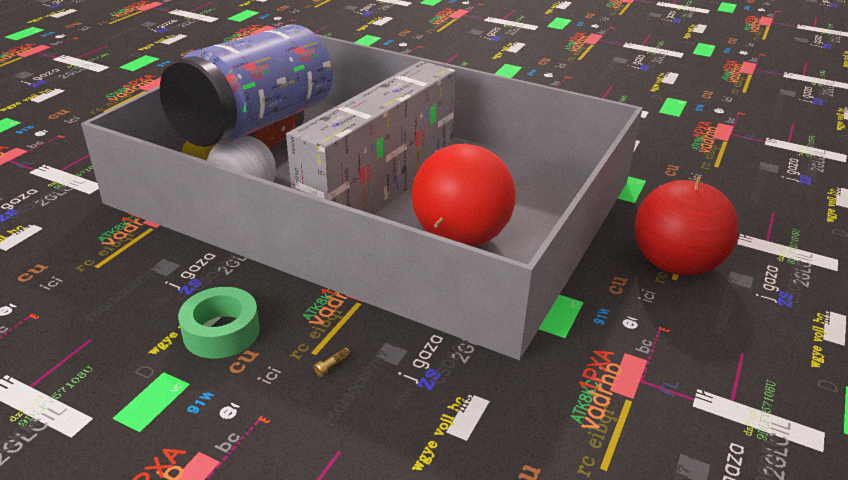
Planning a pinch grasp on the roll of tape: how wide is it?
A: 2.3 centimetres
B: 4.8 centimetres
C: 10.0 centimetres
B
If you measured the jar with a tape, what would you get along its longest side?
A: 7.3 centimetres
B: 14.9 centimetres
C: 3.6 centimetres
B
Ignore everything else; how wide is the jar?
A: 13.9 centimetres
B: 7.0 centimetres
B
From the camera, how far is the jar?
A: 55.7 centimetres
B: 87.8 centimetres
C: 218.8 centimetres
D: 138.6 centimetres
A
